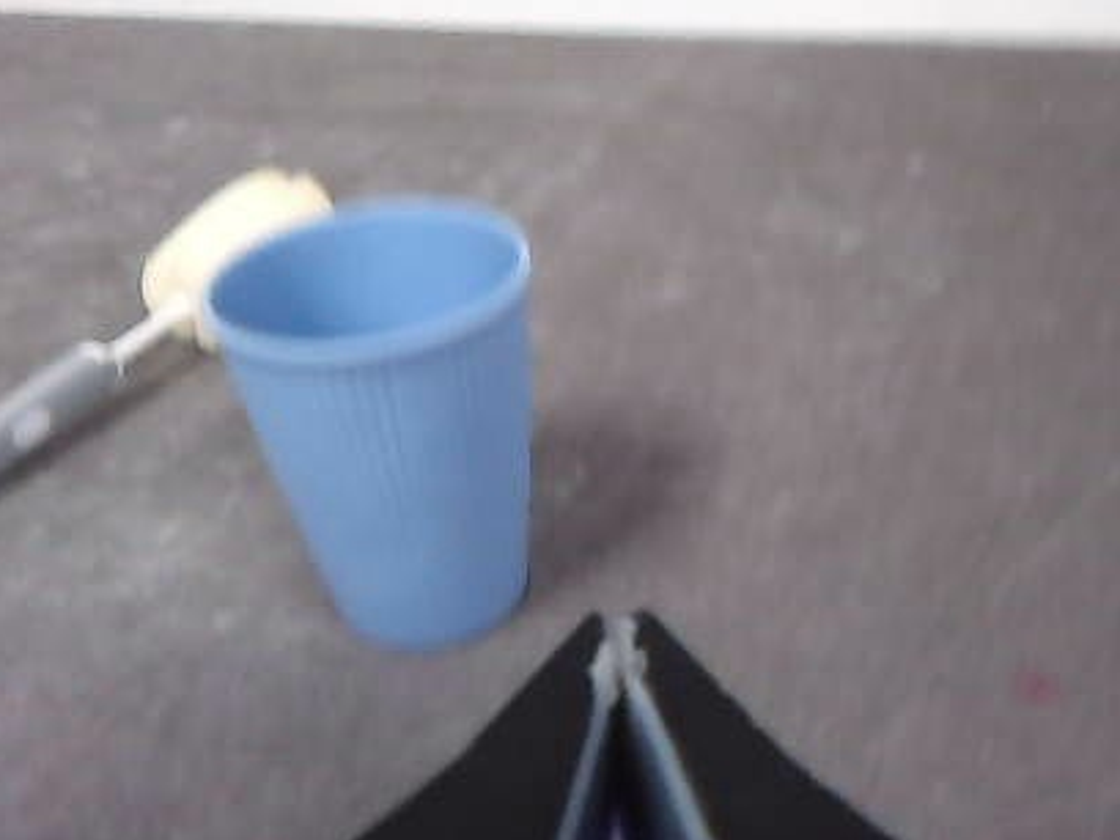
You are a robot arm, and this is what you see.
At full length, the cup measures close to 122 mm.
The cup is roughly 69 mm across.
The camera's distance to the cup comes out to 307 mm.
